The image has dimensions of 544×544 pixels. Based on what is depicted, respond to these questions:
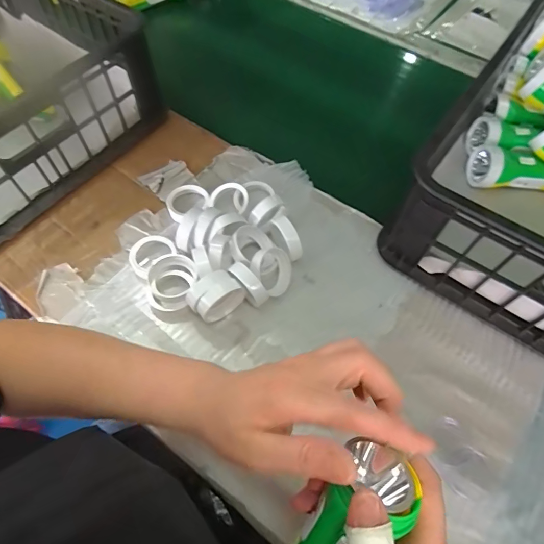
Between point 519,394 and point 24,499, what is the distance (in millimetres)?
417

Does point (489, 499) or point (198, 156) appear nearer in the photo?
point (489, 499)

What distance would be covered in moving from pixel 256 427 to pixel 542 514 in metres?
0.29

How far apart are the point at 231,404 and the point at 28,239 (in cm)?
36.0

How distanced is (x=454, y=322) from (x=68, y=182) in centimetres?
50.1

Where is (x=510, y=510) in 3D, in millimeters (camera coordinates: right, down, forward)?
(210, 210, 335)

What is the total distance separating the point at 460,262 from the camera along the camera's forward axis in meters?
0.40

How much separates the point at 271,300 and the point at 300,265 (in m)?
0.06

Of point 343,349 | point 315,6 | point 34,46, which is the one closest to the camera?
point 343,349

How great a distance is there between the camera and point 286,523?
0.33m

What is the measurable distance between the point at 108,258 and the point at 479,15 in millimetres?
832

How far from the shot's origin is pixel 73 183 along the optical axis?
49.3 centimetres

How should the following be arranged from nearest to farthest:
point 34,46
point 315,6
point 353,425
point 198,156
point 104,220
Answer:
point 353,425, point 104,220, point 198,156, point 34,46, point 315,6

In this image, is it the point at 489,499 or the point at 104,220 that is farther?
the point at 104,220

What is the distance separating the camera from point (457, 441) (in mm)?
359

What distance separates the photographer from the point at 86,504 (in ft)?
0.62

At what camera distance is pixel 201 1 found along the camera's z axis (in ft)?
2.55

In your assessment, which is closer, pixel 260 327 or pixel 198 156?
pixel 260 327

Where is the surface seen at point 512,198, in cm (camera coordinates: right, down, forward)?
(32.1, -9.8, 50.6)

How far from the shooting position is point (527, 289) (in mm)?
361

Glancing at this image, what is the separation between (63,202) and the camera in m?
0.49

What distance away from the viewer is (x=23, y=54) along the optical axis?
27.98 inches

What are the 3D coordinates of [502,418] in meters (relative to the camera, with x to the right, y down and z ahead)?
(0.225, 0.142, 0.369)
